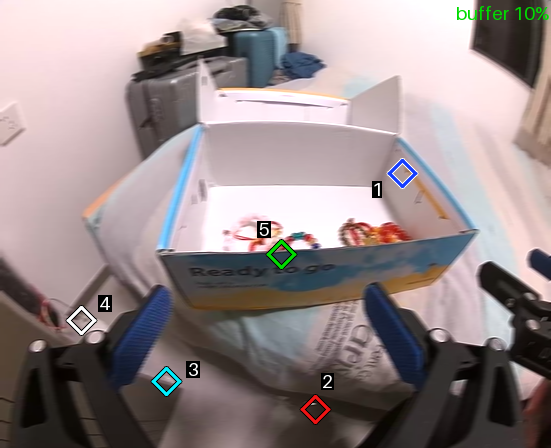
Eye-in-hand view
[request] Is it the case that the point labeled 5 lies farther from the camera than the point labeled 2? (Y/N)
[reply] N
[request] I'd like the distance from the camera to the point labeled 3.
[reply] Roughly 0.609 meters from the viewpoint.
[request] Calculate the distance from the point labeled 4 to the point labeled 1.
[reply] Around 1.076 meters.
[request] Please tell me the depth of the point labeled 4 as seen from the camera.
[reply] Its depth is about 0.623 meters.
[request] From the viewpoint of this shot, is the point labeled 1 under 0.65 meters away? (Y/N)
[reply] Y
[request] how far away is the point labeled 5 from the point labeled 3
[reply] Approximately 0.748 meters.
